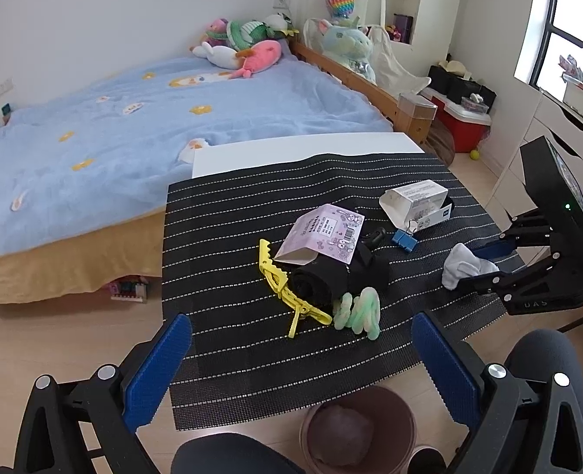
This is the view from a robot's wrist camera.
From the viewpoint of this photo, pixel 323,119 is 54 centimetres away.
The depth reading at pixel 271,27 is 103 centimetres.
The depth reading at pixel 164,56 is 109 centimetres.
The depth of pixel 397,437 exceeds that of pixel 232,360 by 20 centimetres.
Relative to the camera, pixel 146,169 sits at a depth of 47 centimetres.
